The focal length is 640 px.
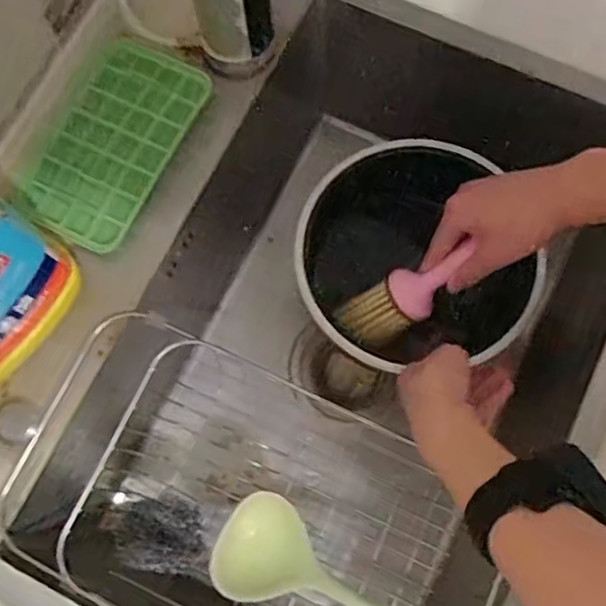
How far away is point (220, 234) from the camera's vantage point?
69.3cm

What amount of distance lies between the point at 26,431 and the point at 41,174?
8.26 inches

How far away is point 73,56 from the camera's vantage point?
1.781 ft

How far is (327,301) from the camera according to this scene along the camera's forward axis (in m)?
0.673

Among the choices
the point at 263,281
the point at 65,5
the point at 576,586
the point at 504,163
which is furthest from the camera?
the point at 263,281

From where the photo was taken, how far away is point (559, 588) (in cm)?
32.4

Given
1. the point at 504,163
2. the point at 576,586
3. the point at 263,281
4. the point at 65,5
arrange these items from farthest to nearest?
the point at 263,281 → the point at 504,163 → the point at 65,5 → the point at 576,586

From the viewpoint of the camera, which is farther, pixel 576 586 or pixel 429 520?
pixel 429 520

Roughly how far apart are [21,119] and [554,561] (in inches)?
19.74

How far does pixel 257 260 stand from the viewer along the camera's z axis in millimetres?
711

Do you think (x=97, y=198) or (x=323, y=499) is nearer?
(x=97, y=198)

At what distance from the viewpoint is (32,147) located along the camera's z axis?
0.528 m

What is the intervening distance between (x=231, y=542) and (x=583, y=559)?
10.62 inches

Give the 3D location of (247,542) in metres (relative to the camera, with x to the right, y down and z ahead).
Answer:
(-0.044, 0.189, 0.504)

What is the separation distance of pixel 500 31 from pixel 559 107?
0.132 metres

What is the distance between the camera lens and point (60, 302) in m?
0.488

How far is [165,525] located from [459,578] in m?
0.246

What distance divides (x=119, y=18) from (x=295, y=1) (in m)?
0.165

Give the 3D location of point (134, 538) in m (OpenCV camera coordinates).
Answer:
(-0.132, 0.184, 0.500)

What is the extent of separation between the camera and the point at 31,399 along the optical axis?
509mm

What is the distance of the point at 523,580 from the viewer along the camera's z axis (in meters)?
0.331

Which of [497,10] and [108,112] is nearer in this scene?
[108,112]

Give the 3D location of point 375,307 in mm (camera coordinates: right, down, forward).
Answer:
(67, 4, 591)
